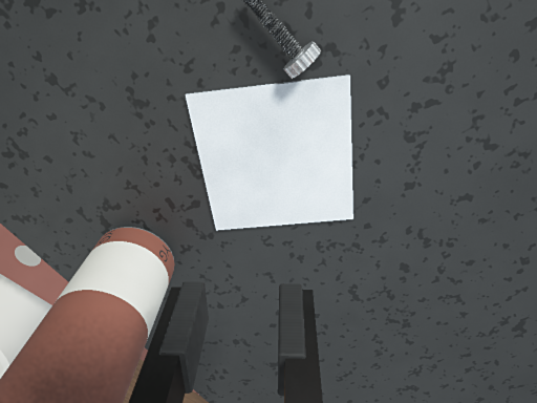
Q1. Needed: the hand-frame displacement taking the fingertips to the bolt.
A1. 0.6 in right, then 3.3 in up, then 3.4 in forward

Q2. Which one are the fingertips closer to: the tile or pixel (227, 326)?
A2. the tile

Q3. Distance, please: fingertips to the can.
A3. 3.2 in

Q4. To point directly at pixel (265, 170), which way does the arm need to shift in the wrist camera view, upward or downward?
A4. up

